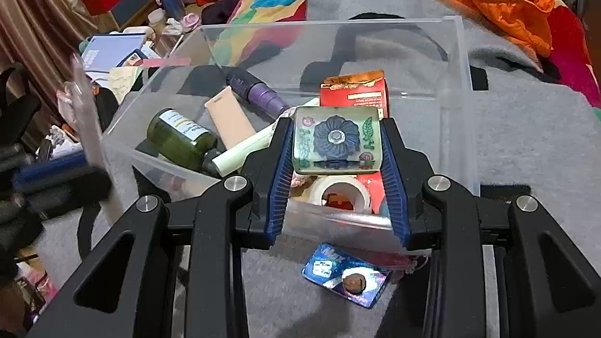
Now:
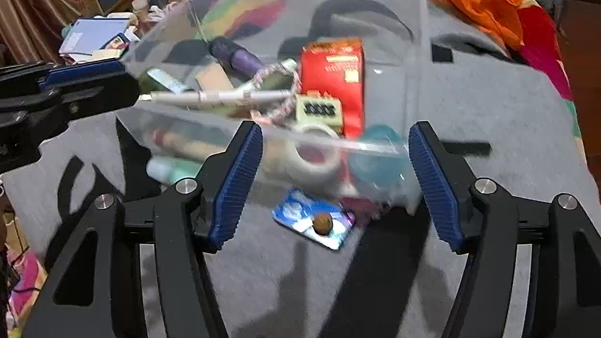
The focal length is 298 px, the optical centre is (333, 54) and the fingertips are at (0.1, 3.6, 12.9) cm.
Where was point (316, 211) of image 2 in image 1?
[348, 269]
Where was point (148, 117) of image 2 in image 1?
[164, 165]
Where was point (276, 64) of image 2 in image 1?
[296, 101]
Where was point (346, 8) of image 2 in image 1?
[371, 28]
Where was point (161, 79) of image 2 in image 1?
[175, 123]
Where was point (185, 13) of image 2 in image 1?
[196, 43]
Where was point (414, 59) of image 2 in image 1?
[449, 90]
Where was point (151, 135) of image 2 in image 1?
[168, 181]
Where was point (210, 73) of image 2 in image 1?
[226, 106]
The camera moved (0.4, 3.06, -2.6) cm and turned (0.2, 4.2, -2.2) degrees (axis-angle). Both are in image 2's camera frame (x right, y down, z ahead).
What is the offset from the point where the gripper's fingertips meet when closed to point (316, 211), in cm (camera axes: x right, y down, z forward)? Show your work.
In image 1: (348, 269)
Lens distortion: too large to triangulate
Depth: about 17.3 cm
Right of the camera: about -1.1 cm
Down from the camera: about 10.1 cm
Offset = (right, down, depth) - fingertips = (-1.1, 10.1, 17.3) - (0.1, 3.6, 12.9) = (-1.2, 6.5, 4.4) cm
Between the fingers? no
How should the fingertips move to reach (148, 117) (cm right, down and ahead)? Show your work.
In image 1: (164, 165)
Lens distortion: too large to triangulate
Depth: about 18.2 cm
Right of the camera: about -13.3 cm
Down from the camera: about 4.5 cm
Offset = (right, down, depth) - fingertips = (-13.3, 4.5, 18.2) - (0.1, 3.6, 12.9) = (-13.4, 0.9, 5.3) cm
Between the fingers? no
